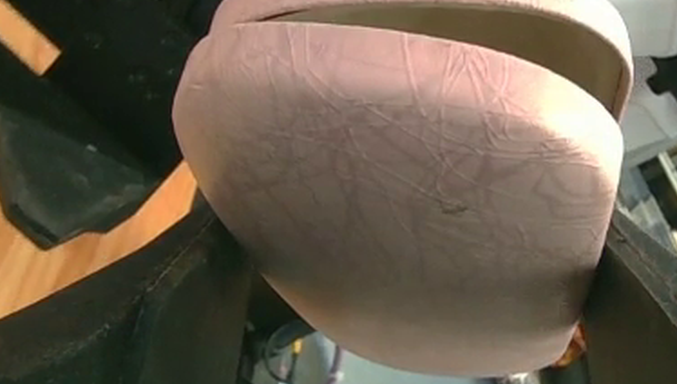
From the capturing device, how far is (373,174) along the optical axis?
94 millimetres

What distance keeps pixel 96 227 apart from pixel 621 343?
0.135 metres

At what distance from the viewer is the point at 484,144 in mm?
88

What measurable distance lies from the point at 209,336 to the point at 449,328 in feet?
0.115

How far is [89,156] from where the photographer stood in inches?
8.76

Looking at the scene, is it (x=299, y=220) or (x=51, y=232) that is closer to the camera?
(x=299, y=220)

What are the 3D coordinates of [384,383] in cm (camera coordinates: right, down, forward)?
(4.5, 17.6, 75.1)

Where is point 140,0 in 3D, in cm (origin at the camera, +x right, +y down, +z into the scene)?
(-6.1, -5.9, 24.4)

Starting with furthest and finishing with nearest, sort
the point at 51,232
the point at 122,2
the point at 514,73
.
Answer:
the point at 122,2, the point at 51,232, the point at 514,73

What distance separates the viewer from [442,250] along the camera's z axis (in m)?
0.103

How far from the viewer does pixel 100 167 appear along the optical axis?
0.222m

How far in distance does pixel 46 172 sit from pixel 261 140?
0.118m

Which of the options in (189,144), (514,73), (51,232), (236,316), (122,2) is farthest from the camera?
(122,2)

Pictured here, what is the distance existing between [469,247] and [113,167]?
0.495 ft

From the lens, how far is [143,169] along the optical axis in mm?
246

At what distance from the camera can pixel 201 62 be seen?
3.84 inches

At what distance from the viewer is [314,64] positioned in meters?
0.087

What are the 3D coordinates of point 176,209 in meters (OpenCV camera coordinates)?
(-0.114, 0.011, 0.580)

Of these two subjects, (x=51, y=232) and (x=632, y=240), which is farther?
(x=51, y=232)

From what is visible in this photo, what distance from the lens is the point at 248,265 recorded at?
0.439 ft

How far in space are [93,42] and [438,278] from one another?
0.177 m

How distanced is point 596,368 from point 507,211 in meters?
0.049

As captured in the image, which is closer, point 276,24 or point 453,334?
point 276,24
